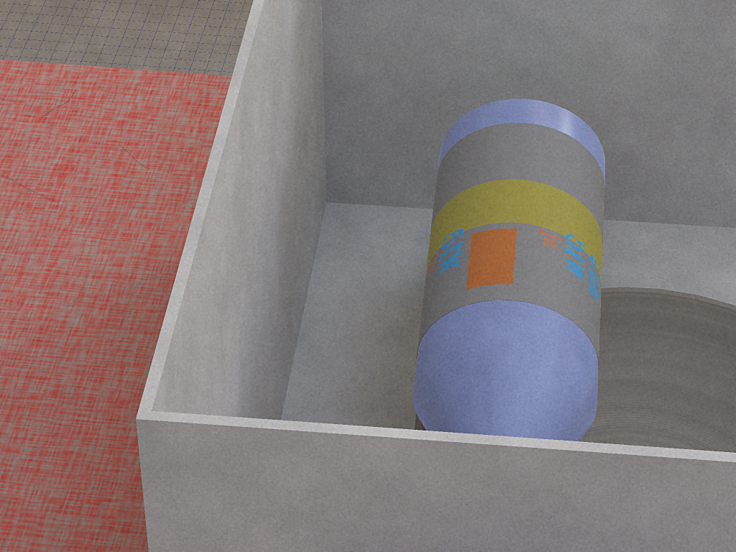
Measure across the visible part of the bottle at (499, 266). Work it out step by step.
Actual span: about 6.7 cm
Edge pixels: (428, 261), (600, 273)
Apparent span = sqrt((600 - 428)^2 + (273 - 261)^2) = 172 px
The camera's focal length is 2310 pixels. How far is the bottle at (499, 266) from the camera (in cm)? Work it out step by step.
Depth = focal length * actual span / apparent span = 2310 * 6.7 / 172 = 90.0 cm
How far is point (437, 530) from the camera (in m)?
0.721
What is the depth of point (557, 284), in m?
0.871
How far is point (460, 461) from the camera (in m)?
0.702
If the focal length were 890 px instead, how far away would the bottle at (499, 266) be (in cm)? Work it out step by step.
Depth = focal length * actual span / apparent span = 890 * 6.7 / 172 = 34.7 cm
